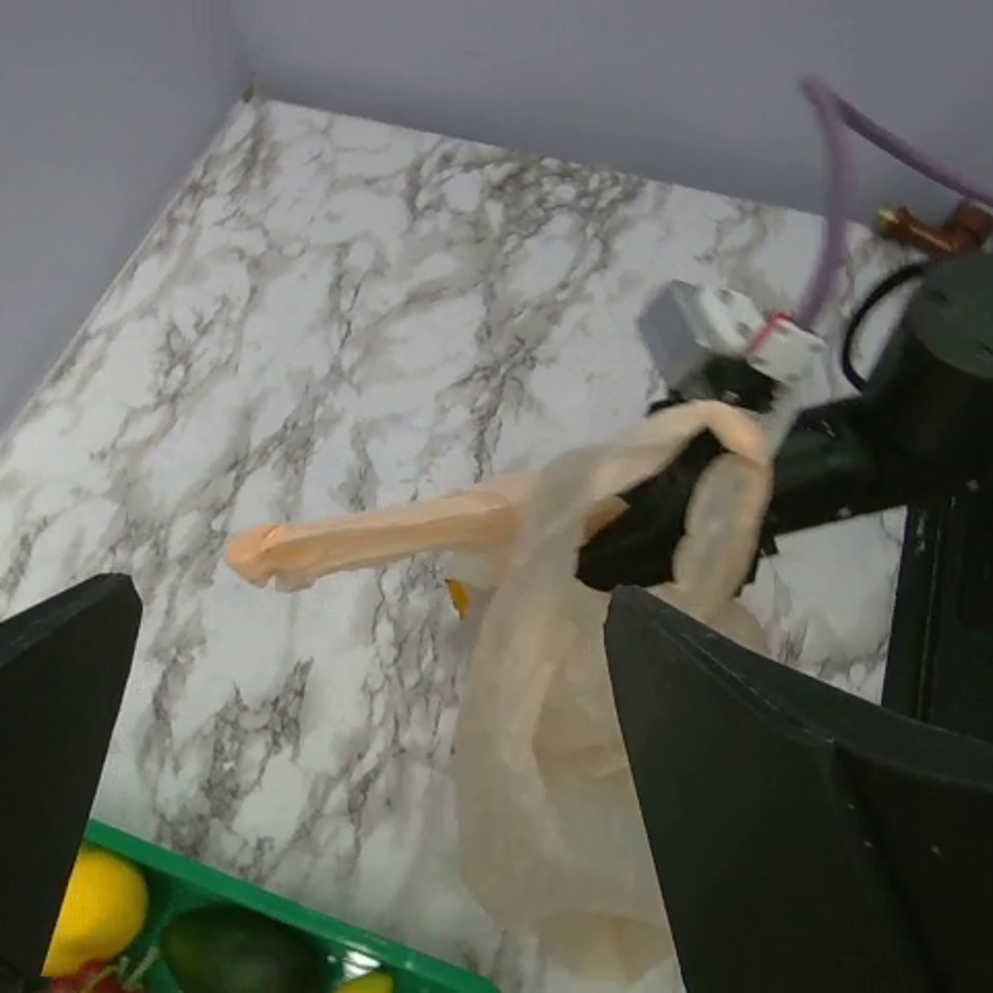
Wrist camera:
### Distance, please: fingertips to the plastic bag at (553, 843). (Unit: cm) Roughly is fine.
20 centimeters

### If the gripper were to line up with the green fruit at (218, 950), would it shift left or right?
left

### Please say distance from gripper finger tip until the green tray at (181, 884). (Unit: cm) Roughly is fine.
44 centimeters

### Please tell me the depth of the green fruit at (218, 950) as seen from the camera. (Unit: cm) Roughly is fine.
45 centimeters

